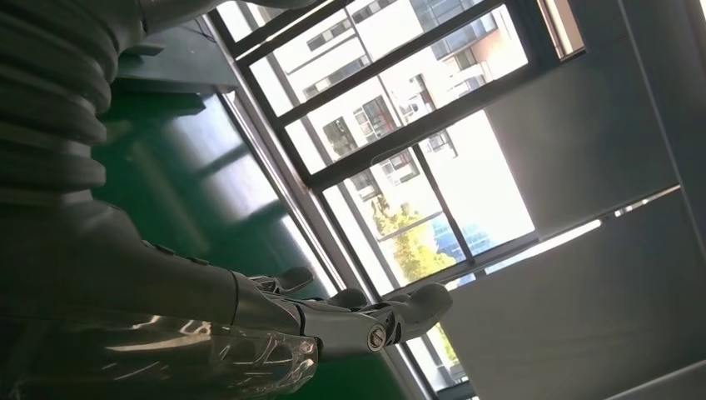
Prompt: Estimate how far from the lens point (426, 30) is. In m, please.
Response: 3.058 meters

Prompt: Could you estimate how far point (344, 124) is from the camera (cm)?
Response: 341.3 centimeters

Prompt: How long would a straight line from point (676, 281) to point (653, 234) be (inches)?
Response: 16.8 inches

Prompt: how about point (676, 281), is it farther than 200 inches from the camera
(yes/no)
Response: No

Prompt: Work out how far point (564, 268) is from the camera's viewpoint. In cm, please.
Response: 293.1 centimeters

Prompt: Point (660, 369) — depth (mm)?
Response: 2939 millimeters

